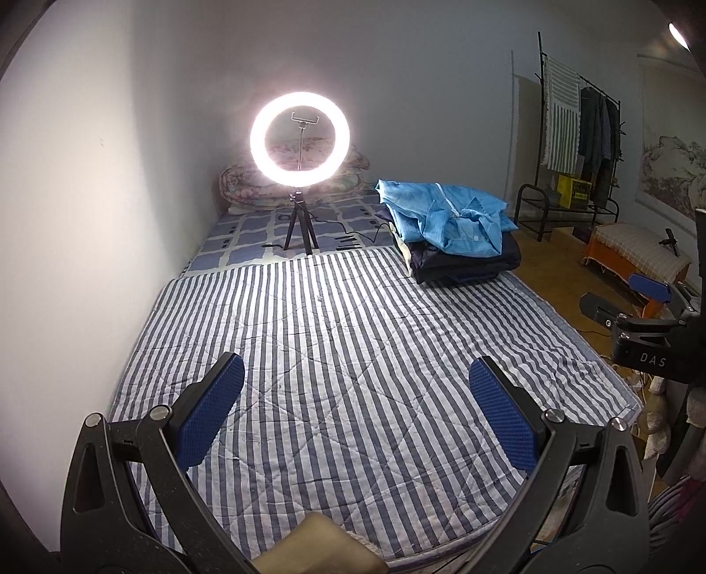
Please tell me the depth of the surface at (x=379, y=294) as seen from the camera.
62.9 centimeters
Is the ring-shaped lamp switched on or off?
Switched on
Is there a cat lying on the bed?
No, there isn't.
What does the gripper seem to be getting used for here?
It seems to be for handling clothes on a bed, perhaps folding or stacking them.
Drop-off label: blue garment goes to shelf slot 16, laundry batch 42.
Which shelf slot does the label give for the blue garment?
The label gives shelf slot 16.
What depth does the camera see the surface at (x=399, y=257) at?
78.9 centimeters
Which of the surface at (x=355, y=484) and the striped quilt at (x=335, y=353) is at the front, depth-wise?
the surface at (x=355, y=484)
